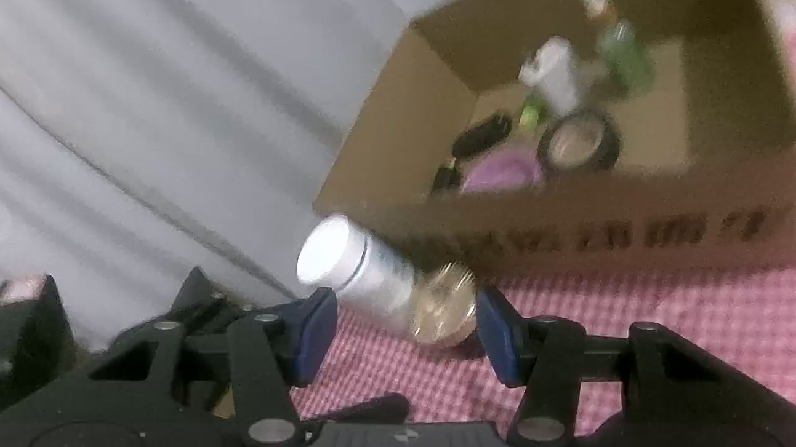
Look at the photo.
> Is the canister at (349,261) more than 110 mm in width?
No
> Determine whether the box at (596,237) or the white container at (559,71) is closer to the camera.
box
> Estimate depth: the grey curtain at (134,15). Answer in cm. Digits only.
103.3
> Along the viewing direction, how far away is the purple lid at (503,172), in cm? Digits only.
37.1
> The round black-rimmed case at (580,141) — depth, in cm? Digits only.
34.5
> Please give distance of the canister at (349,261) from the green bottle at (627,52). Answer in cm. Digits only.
25.0
